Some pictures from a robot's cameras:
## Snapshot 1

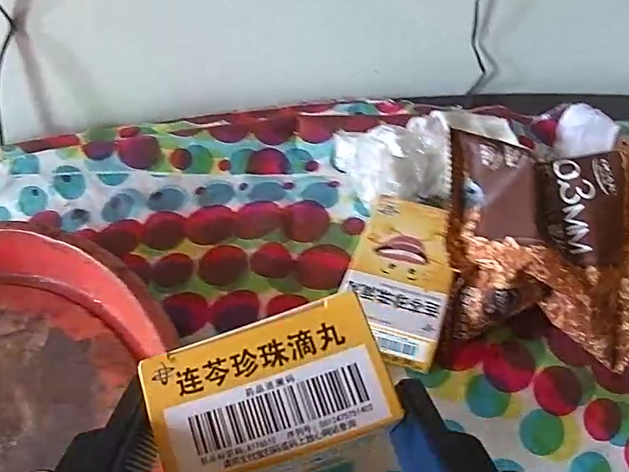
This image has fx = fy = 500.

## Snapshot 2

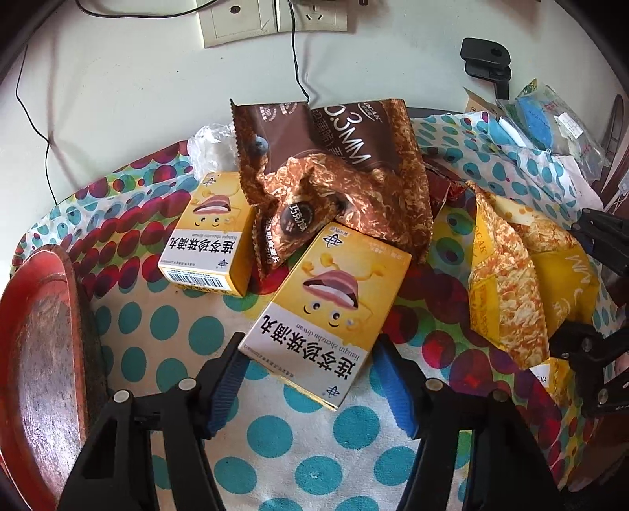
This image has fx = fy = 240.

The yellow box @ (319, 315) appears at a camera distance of 0.104 m.
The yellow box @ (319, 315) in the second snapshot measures 0.049 m across.
